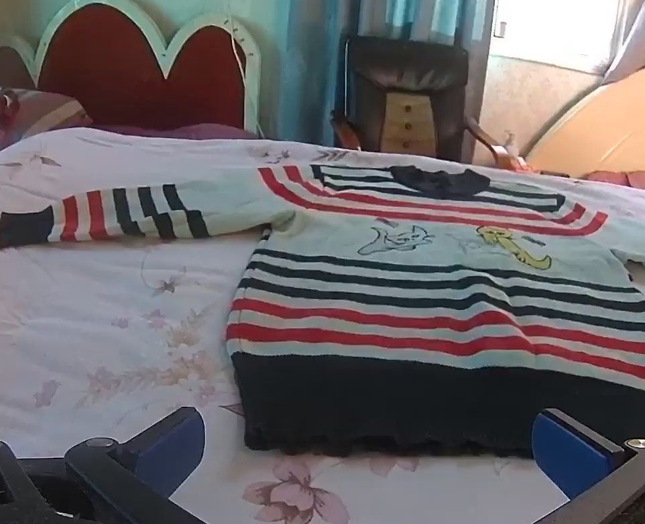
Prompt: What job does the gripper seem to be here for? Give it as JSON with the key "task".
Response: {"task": "handling clothing on a bed, possibly folding it"}

Prompt: How far into the scene is point (167, 403), counting from the camera? Measure in inches.
Response: Its depth is about 14.0 inches.

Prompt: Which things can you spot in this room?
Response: I can see a striped sweater, a bed with a floral sheet, a dark chair, blue curtains, a red and cream headboard, a window and two gripper jaws.

Prompt: Which is the closer of the two, the floral bedspread at (35, 332) or the sweater at (438, 311)?
Response: It's the floral bedspread.

Prompt: What depth would a depth sensor at the camera report for point (367, 112)? Measure in inches.
Response: Approximately 65.1 inches.

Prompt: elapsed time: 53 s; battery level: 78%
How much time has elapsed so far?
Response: The elapsed time is 53 s.

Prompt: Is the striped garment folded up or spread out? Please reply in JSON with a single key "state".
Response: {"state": "spread out"}

